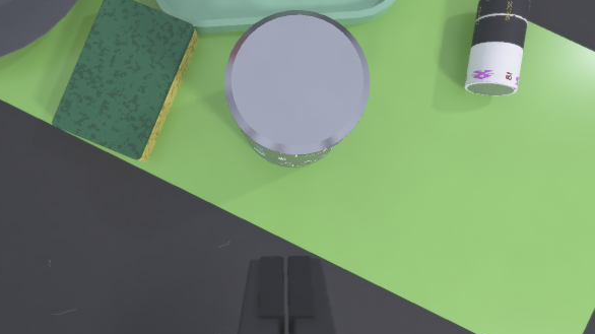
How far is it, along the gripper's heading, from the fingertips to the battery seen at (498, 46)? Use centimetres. Around 21.5 centimetres.
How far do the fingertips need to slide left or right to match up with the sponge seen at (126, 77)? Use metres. 0.106 metres to the left.
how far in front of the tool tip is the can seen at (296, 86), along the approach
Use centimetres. Around 12.7 centimetres.
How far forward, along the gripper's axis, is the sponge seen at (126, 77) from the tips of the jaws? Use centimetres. Around 21.2 centimetres.
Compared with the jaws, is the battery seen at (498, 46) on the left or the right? Right.
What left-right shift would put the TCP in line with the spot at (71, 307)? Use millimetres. 151 millimetres to the left.
